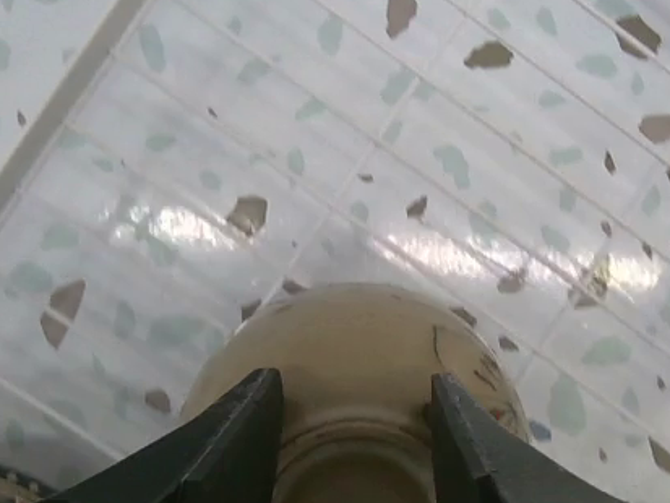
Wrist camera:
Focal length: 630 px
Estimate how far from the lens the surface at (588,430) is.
24.6 centimeters
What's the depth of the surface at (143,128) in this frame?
25.4 centimeters
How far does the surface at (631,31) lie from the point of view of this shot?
25.2 centimeters
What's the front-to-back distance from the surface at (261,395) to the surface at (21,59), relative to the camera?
13.1 centimeters
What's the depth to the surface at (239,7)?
25.5 centimeters
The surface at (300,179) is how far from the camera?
25.2 centimeters
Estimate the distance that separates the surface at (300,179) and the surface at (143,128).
6.4 centimeters
